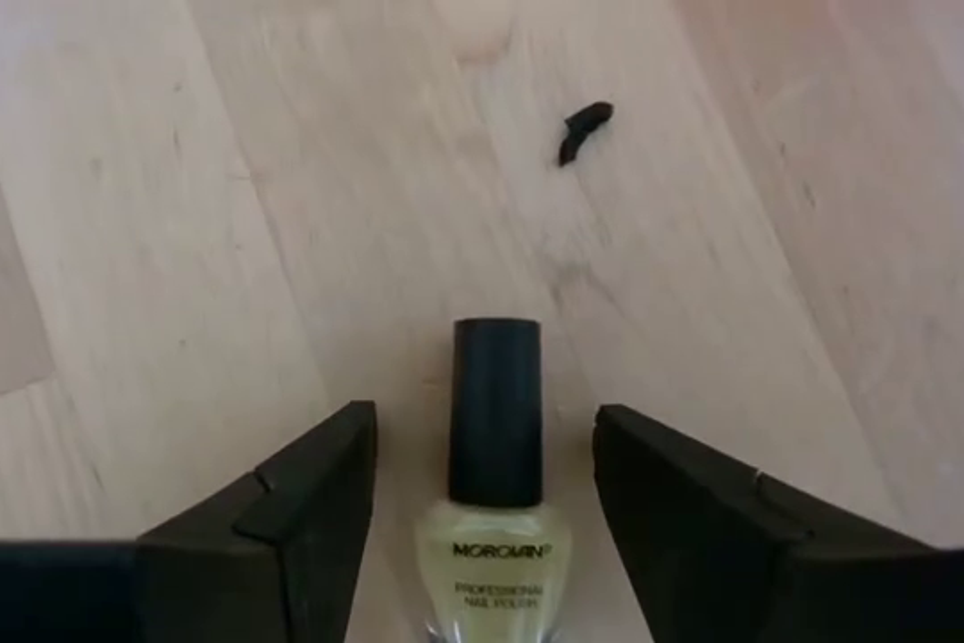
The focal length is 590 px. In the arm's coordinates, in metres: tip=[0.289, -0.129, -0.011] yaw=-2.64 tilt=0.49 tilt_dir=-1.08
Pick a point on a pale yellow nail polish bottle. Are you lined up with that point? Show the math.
Pale yellow nail polish bottle: pixel (479, 506)
Spot straight below the gripper: (478, 423)
Offset right in the picture ≈ -0.003 m
Offset up in the picture ≈ -0.011 m
Picture right, in the arm's axes = (cos(yaw), sin(yaw)) = (cos(-2.64), sin(-2.64)) = (-0.877, -0.481)
Picture up, in the arm's axes = (-sin(yaw), cos(yaw)) = (0.481, -0.877)
Move = offset right × picture right + offset up × picture up = -0.003 × (-0.877, -0.481) + (-0.011) × (0.481, -0.877) = (-0.003, 0.011) m
Goal = tip + move = (0.289, -0.129) + (-0.003, 0.011) = (0.286, -0.118) m
Distance to move = √((-0.003)² + 0.011²) = 0.011 m
Lined up (within 0.02 m)? 0.011 < 0.02, so yes
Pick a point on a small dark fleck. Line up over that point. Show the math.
Small dark fleck: pixel (582, 131)
Spot straight below the gripper: (478, 423)
Offset right in the picture ≈ 0.017 m
Offset up in the picture ≈ 0.051 m
Picture right, in the arm's axes = (cos(yaw), sin(yaw)) = (cos(-2.64), sin(-2.64)) = (-0.877, -0.481)
Picture up, in the arm's axes = (-sin(yaw), cos(yaw)) = (0.481, -0.877)
Move = offset right × picture right + offset up × picture up = 0.017 × (-0.877, -0.481) + 0.051 × (0.481, -0.877) = (0.010, -0.053) m
Goal = tip + move = (0.289, -0.129) + (0.010, -0.053) = (0.299, -0.182) m
Distance to move = √(0.010² + (-0.053)²) = 0.054 m
Lined up before the move (within 0.02 m)? 0.054 ≥ 0.02, so no
